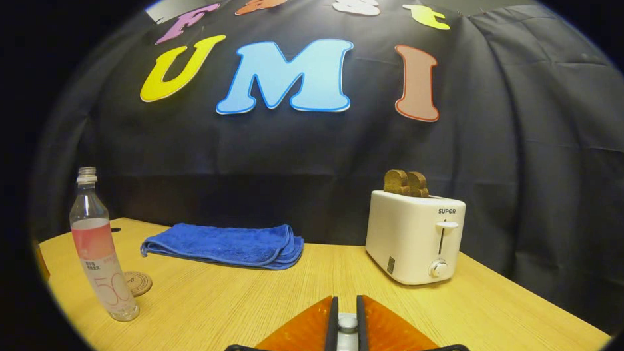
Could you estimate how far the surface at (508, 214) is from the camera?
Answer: Estimated at 14.4 inches.
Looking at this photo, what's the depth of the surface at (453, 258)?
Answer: The depth is 10.3 inches.
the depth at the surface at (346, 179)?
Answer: That's 19.2 inches.
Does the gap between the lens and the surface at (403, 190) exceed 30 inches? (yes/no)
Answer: No.
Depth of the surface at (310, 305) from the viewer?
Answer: 9.0 inches or so.
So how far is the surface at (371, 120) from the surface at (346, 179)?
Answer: Around 6.8 inches.
